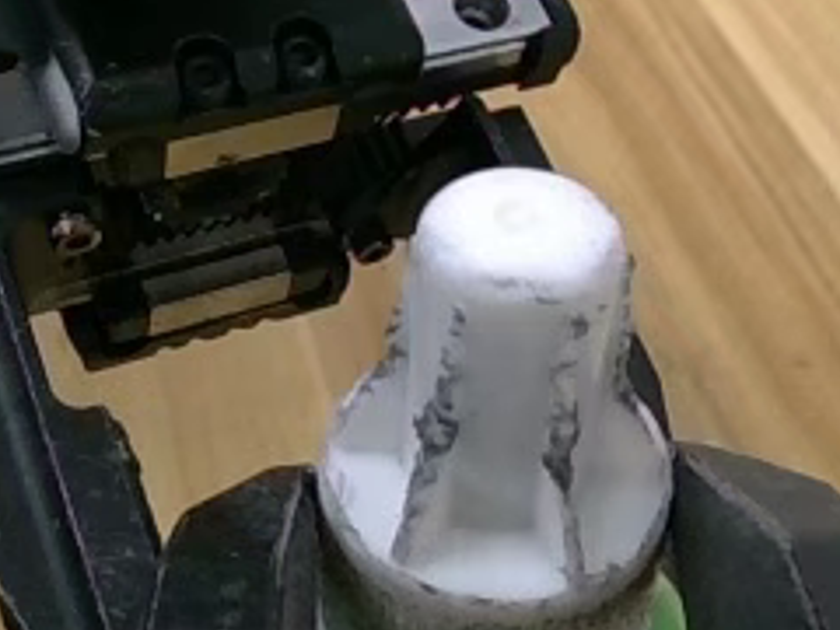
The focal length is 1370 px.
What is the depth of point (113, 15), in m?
0.132
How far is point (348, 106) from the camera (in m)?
0.139
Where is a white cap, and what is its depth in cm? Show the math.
Pixel: (495, 481)
Endpoints: (327, 462), (666, 462)
Size in pixels = 666 − 327 = 339 px
Physical size ≈ 2.4 cm
Distance = focal length × physical size / size in pixels = 1370 × 2.4 / 339 = 9.7 cm
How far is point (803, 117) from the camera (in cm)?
35.9
